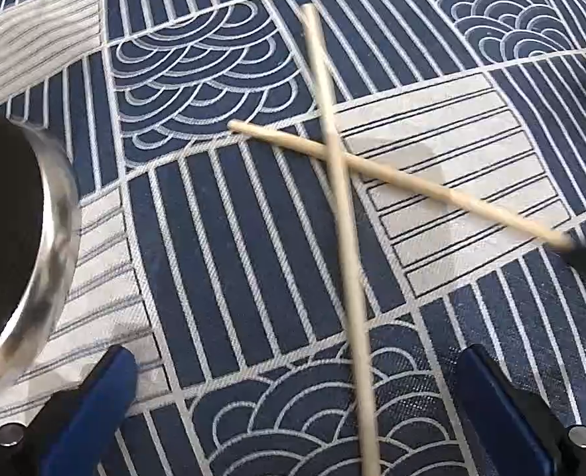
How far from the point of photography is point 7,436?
6.4 centimetres

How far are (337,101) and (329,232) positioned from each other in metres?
0.051

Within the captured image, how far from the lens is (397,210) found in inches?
5.11

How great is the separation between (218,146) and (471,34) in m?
0.125

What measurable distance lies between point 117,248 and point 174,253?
21 mm

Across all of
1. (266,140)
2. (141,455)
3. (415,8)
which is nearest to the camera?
(141,455)

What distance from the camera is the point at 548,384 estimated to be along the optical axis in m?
0.110

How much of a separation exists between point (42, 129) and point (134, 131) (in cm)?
4.4

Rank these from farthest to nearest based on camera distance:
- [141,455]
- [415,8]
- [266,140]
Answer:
1. [415,8]
2. [266,140]
3. [141,455]

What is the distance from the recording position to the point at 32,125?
0.467 feet

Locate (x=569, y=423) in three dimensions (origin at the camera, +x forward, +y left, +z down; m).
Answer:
(0.105, -0.094, 0.063)

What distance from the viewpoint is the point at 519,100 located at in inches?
5.72

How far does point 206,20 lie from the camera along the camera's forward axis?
0.520ft

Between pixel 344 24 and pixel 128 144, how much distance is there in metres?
0.101

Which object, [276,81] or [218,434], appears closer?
[218,434]

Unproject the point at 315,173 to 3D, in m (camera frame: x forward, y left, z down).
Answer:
(0.134, -0.007, -0.021)

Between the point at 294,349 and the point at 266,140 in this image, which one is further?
the point at 266,140

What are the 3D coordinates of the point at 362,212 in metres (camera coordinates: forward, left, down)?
(0.130, -0.022, -0.008)

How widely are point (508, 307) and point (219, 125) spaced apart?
0.383ft

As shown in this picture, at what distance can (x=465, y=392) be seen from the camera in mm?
105

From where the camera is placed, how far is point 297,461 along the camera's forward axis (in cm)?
10.5

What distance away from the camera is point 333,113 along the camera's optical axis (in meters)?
0.141

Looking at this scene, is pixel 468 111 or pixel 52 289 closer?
pixel 52 289
